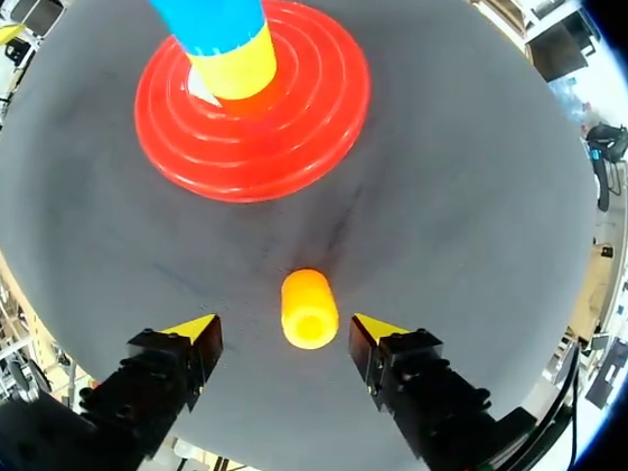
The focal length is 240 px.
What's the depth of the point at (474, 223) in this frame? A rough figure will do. Close to 16cm.
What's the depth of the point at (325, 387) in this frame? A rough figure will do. Close to 17cm.
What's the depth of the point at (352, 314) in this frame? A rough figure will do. Close to 16cm.
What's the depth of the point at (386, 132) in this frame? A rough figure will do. Close to 15cm.
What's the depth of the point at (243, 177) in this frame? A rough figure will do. Close to 13cm.
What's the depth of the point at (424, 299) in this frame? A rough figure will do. Close to 17cm.
